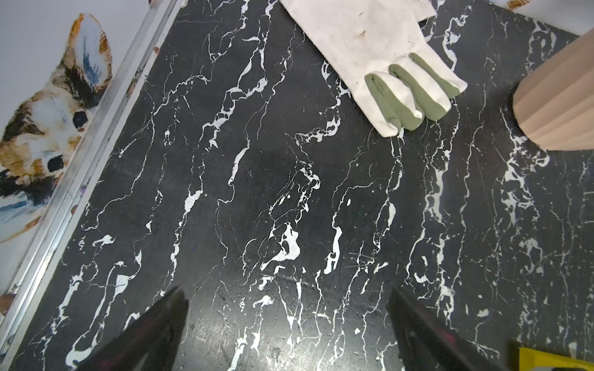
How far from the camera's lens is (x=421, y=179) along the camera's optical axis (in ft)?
0.87

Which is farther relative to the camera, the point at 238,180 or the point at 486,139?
the point at 486,139

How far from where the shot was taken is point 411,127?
0.886 ft

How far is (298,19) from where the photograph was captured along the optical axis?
28.9 cm

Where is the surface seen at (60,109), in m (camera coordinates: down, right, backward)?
(-0.085, -0.289, -0.259)

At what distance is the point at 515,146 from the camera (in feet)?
0.92

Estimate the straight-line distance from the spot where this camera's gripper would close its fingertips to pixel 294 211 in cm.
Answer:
15.7

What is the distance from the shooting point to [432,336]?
0.07 metres

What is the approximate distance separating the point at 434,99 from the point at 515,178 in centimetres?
14.6

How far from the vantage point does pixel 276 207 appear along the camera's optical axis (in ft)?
0.82

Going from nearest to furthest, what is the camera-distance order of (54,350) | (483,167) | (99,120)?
(54,350) < (483,167) < (99,120)

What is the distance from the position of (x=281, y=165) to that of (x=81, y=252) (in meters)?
0.24

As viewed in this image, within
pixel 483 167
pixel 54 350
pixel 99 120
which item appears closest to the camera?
pixel 54 350

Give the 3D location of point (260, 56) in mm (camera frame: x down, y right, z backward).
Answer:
(-159, -42, -282)

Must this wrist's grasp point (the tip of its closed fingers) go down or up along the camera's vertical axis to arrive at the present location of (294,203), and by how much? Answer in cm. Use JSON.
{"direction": "up", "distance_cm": 2.6}

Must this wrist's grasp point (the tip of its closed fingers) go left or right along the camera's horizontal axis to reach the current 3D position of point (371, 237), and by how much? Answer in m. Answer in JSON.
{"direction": "right", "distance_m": 0.097}

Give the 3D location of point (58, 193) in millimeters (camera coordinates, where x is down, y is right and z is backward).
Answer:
(14, -306, -272)

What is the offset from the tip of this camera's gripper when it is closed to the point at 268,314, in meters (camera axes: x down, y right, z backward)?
(0.088, -0.026, -0.136)

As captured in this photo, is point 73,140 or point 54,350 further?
point 73,140

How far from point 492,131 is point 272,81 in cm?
30.6

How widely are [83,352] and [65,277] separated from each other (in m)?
0.08

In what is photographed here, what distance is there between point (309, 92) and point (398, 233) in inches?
7.99

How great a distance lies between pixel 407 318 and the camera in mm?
82

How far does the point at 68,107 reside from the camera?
26.7 cm

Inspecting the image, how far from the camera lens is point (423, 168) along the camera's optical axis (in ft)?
0.88

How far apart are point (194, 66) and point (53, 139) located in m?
0.20

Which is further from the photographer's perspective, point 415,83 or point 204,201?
point 415,83
